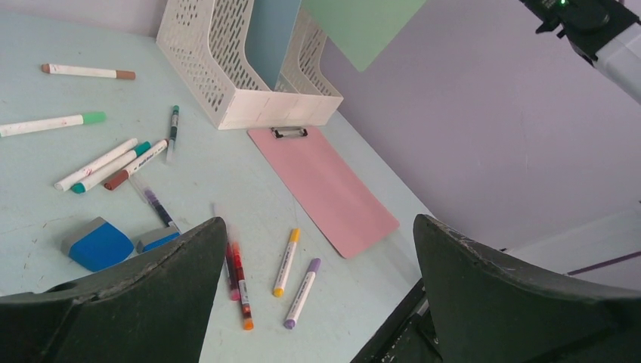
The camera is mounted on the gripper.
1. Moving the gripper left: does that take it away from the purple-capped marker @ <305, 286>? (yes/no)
No
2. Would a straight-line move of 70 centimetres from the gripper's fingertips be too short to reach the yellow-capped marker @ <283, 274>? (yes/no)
No
